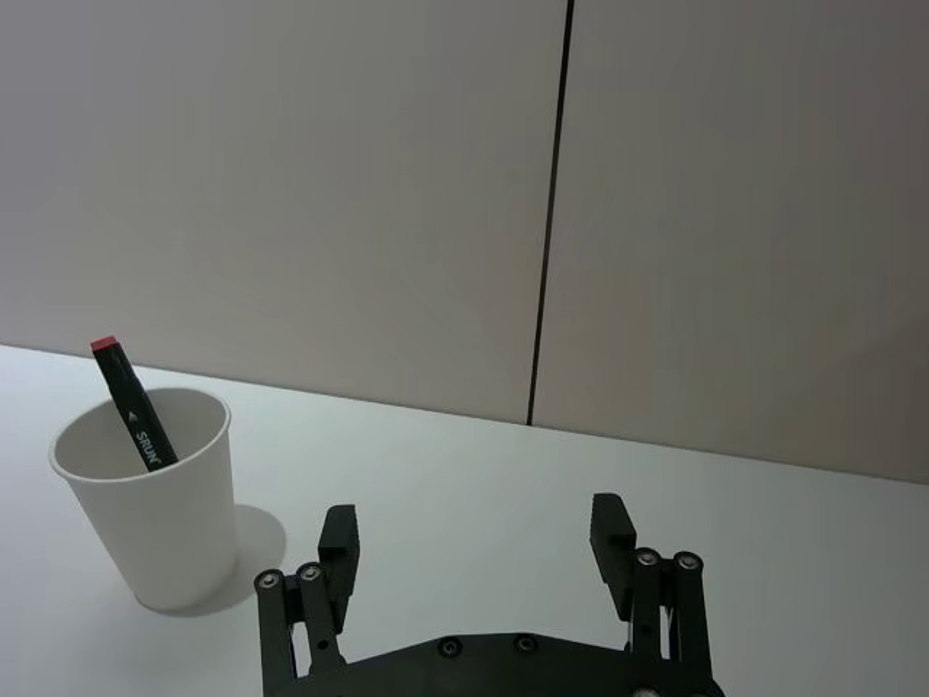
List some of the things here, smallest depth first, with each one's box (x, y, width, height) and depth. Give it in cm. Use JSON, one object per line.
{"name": "white paper cup", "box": [49, 388, 188, 222], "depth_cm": 30.7}
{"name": "black marker pen", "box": [91, 337, 86, 135], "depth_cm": 32.6}

